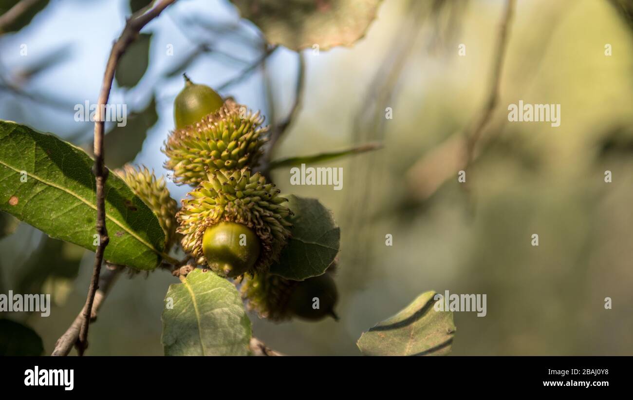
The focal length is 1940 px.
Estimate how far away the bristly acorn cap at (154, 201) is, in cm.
59.7
